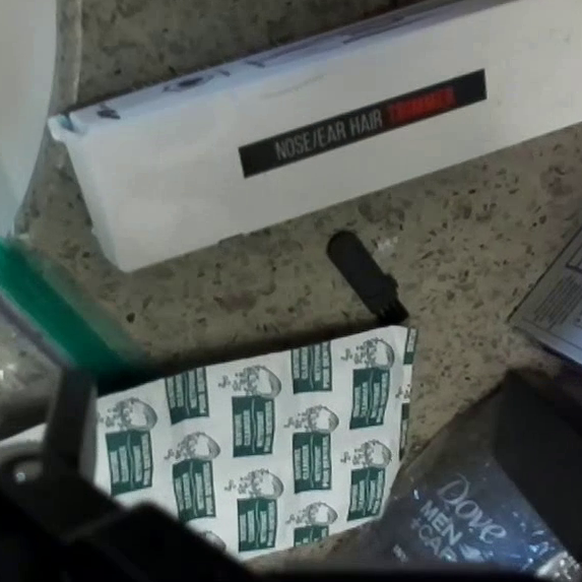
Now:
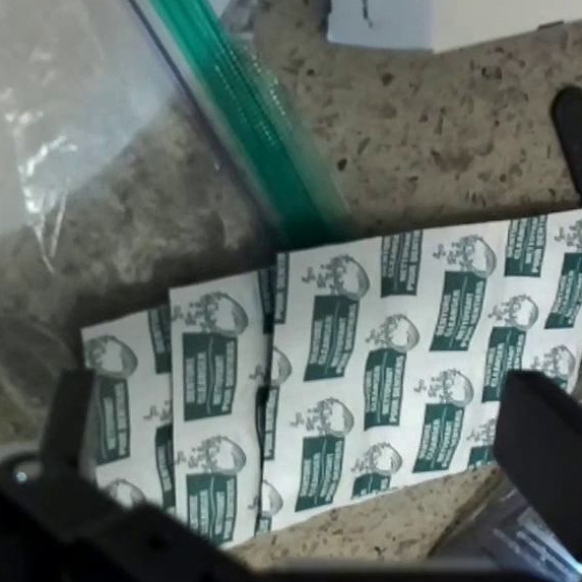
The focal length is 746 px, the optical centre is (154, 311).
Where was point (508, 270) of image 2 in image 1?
[297, 389]
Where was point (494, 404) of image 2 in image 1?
[310, 491]
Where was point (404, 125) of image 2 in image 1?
[183, 282]
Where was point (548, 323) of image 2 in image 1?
[353, 424]
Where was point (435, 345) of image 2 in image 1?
[237, 453]
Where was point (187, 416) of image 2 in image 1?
hidden
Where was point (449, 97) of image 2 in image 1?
[222, 255]
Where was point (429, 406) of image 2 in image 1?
[240, 501]
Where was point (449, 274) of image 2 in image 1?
[236, 399]
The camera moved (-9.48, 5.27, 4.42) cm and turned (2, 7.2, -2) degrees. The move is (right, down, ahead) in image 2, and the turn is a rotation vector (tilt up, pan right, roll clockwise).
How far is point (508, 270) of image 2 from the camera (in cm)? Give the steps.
In image 1: (297, 389)
Lens distortion: small
With the camera's turn undone = (297, 389) rotated by (-2, -7.2, 2) degrees = (199, 417)
Shift in x = 199 - 508 = -309 px
Pixels from centre = 199 - 154 = 45 px
Depth = (focal length × move right - pixels from centre × move ahead) / shift = (746 × (-9.48) - 45 × 4.42) / (-309) = (-7072.08 - 198.9) / (-309) = -7270.98 / (-309) = 23.5 cm
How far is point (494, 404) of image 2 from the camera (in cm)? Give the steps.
In image 1: (310, 491)
Lens distortion: small
With the camera's turn undone = (310, 491) rotated by (-2, -7.2, 2) degrees = (208, 519)
Shift in x = 208 - 494 = -286 px
Pixels from centre = 208 - 154 = 54 px
Depth = (focal length × move right - pixels from centre × move ahead) / shift = (746 × (-9.48) - 54 × 4.42) / (-286) = (-7072.08 - 238.68) / (-286) = -7310.76 / (-286) = 25.6 cm
